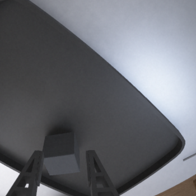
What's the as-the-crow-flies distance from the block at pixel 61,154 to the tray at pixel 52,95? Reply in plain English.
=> Straight-line distance, the block at pixel 61,154 to the tray at pixel 52,95: 6 centimeters.
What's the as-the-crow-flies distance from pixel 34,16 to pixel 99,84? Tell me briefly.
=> Straight-line distance, pixel 34,16 to pixel 99,84: 8 centimeters.
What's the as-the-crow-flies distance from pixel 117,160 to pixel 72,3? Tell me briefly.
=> Straight-line distance, pixel 117,160 to pixel 72,3: 19 centimeters.
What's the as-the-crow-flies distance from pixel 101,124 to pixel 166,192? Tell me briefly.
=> Straight-line distance, pixel 101,124 to pixel 166,192: 178 centimeters.
